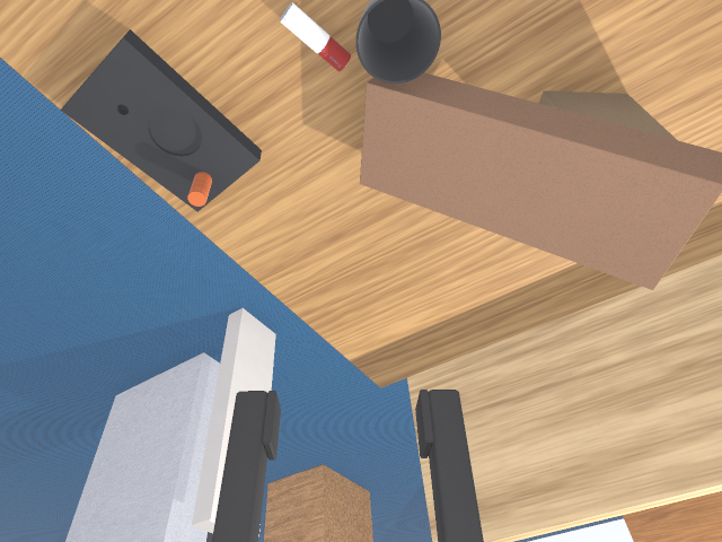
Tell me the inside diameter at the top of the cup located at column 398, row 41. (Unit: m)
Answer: 0.048 metres
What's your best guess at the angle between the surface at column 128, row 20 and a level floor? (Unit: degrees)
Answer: 0 deg
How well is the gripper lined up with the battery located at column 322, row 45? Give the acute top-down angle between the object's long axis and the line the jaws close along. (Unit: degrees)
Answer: 41 deg
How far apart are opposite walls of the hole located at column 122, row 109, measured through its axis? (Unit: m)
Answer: 0.008 metres
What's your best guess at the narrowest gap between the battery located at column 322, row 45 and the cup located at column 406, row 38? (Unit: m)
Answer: 0.016 metres
